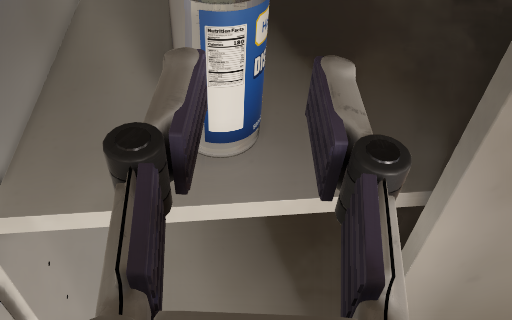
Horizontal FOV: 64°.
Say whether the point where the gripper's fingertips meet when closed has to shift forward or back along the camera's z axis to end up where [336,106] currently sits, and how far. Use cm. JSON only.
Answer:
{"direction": "back", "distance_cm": 1.9}

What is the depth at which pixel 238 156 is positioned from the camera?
0.34 m

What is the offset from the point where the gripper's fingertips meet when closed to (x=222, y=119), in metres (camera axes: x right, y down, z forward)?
(-0.025, -0.012, 0.166)

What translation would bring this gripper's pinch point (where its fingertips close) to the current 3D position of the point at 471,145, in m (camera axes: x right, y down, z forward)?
(0.129, 0.009, 0.114)

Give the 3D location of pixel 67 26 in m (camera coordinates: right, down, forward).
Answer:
(-0.218, -0.155, 0.478)

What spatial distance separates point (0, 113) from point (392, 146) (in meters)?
0.31

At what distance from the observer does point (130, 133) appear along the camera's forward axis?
0.336 feet

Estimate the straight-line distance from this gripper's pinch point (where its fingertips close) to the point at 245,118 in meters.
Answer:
0.17

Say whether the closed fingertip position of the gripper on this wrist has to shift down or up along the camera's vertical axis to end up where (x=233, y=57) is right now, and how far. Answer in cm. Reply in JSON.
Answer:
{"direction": "up", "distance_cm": 4.9}

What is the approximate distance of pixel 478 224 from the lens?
11.83 inches

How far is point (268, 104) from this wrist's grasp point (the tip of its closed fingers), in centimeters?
25.6

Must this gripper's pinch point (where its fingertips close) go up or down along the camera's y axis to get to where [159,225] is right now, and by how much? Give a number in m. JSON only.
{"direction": "down", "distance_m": 0.033}

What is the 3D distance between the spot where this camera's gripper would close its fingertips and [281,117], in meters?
0.24

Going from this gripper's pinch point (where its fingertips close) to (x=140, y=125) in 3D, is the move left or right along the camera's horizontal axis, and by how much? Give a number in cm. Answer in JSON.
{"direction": "left", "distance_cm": 3.0}

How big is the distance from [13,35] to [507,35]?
547mm

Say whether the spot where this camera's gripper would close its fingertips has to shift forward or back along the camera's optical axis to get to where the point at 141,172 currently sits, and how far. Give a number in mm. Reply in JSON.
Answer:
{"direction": "back", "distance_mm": 40}

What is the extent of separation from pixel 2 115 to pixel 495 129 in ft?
1.11

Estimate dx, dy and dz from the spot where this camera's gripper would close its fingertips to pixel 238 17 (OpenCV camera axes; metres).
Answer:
(-0.011, -0.069, 0.115)

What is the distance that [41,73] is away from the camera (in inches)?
15.49

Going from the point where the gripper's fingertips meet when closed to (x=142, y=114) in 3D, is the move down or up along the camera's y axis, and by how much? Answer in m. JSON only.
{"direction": "up", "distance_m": 0.023}
